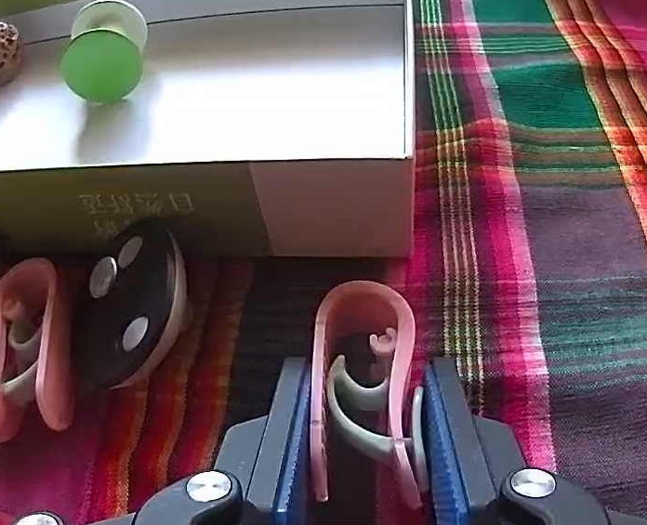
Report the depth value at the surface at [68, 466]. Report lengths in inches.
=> Its depth is about 4.9 in.
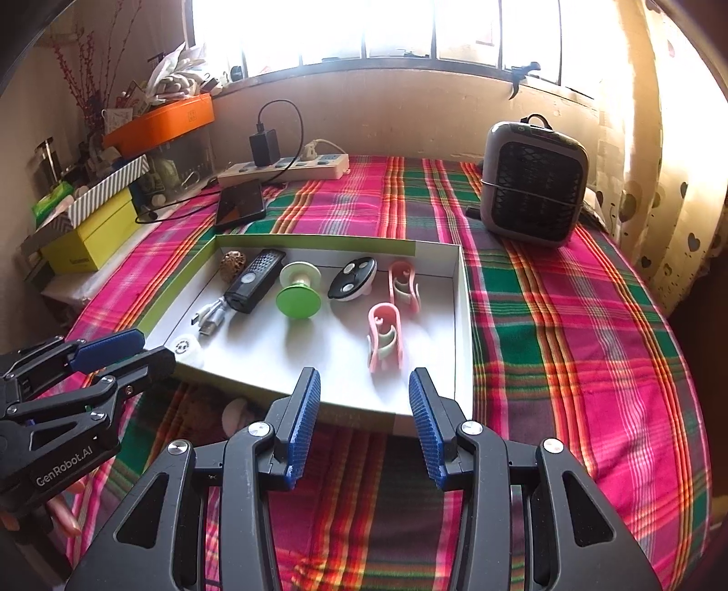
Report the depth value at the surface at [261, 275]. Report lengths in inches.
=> Its depth is about 8.8 in.
